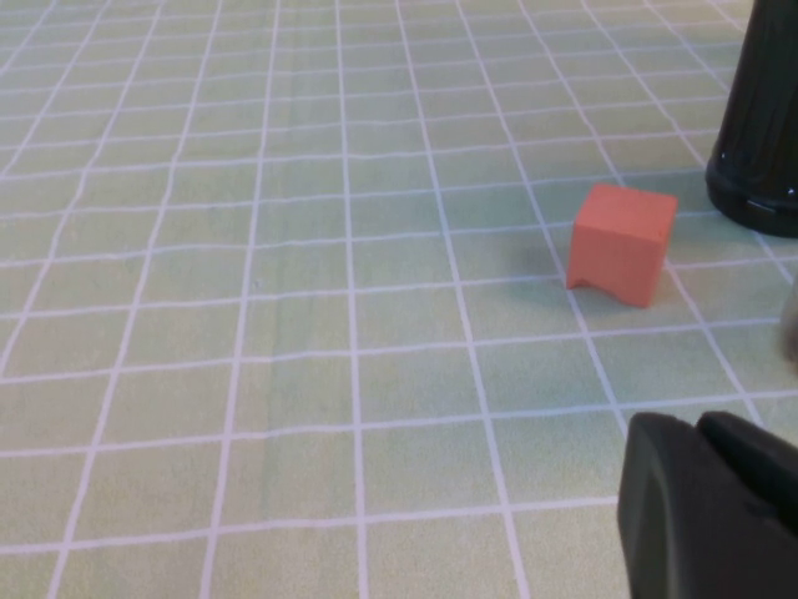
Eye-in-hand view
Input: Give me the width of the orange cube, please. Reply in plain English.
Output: About 3.7 centimeters across.
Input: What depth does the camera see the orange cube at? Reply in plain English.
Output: Maybe 30.4 centimeters.
